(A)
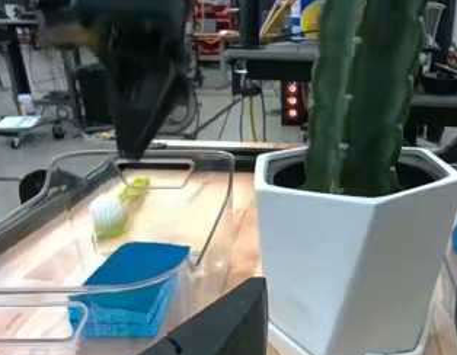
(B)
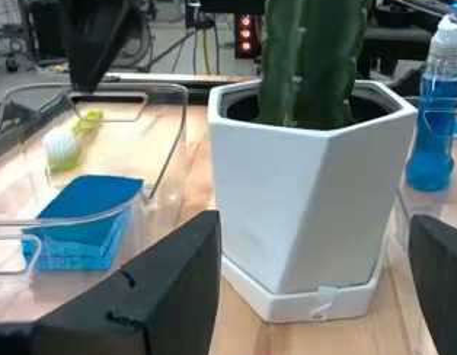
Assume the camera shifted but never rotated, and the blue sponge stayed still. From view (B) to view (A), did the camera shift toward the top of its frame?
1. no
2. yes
2
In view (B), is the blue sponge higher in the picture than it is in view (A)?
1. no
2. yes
2
